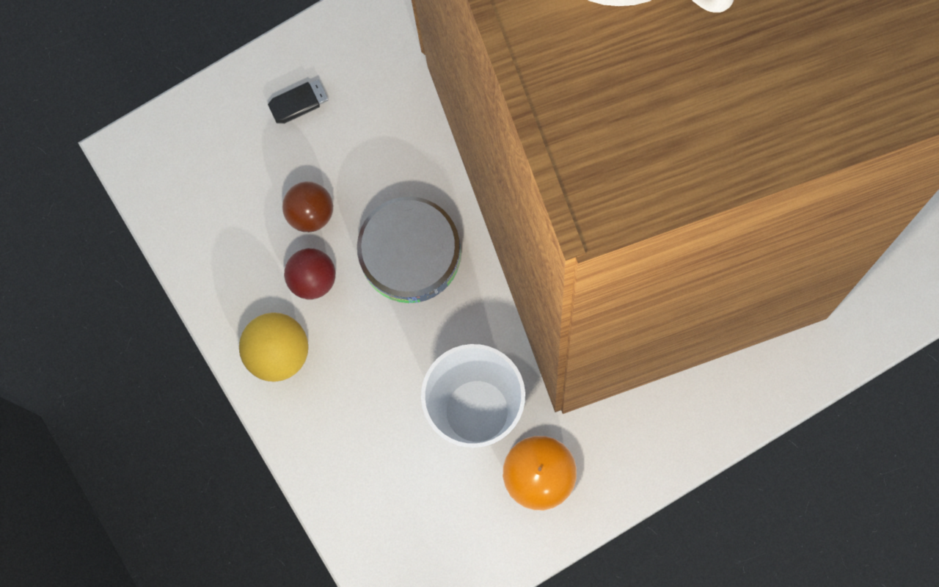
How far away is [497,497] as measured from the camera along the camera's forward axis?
5.089ft

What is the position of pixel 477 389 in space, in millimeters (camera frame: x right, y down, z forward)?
(6, 79, 1564)

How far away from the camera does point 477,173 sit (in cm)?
144.3

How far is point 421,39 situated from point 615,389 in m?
0.334

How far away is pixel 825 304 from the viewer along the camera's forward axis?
147.0 centimetres

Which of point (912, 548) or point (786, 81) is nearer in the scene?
point (786, 81)

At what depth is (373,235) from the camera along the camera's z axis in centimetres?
156.0

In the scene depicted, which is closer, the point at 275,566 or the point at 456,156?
the point at 456,156

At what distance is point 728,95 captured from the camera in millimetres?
972

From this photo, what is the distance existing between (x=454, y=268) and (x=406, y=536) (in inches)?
8.76

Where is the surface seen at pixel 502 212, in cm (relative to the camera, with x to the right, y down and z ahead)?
(2.3, -5.6, 131.3)

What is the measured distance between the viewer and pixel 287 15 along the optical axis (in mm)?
2498

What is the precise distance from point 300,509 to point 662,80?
0.690 meters

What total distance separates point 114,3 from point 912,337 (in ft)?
4.367

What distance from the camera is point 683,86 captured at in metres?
0.974

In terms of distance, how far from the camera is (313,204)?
1.560 m

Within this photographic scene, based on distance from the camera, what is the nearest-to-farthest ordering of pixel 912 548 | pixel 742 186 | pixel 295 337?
pixel 742 186, pixel 295 337, pixel 912 548

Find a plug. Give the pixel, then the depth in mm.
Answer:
(297, 102), 1610 mm
